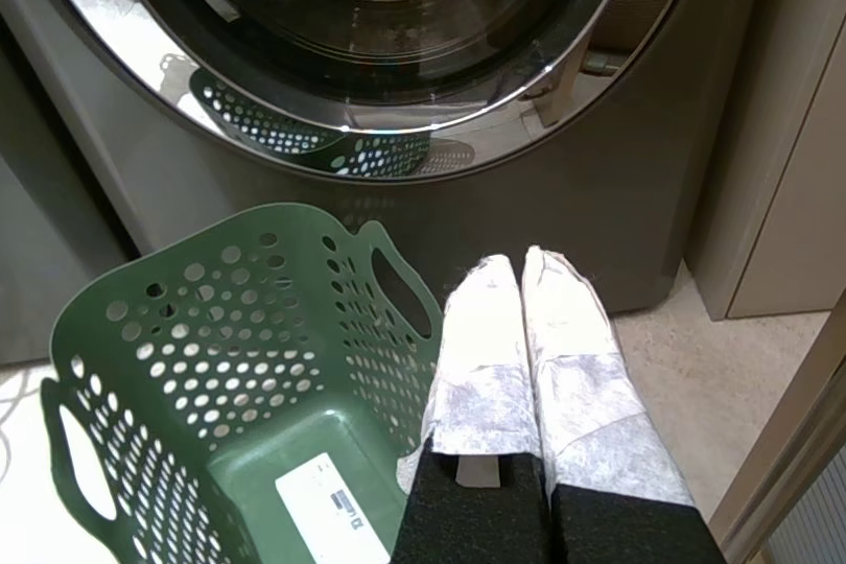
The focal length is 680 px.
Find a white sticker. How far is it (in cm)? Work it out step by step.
Location: (332, 525)
Edges: (304, 539), (359, 507)
Size in pixels = √((359 − 304)² + (539 − 507)²) = 64 px
Actual size ≈ 6.7 cm
Distance = focal length × actual size / size in pixels = 680 × 6.7 / 64 = 71.2 cm
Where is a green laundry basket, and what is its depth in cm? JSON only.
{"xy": [244, 363], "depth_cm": 74.3}
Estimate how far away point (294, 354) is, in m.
0.774
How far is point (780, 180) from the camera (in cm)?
69.7
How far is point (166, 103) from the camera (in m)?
0.601
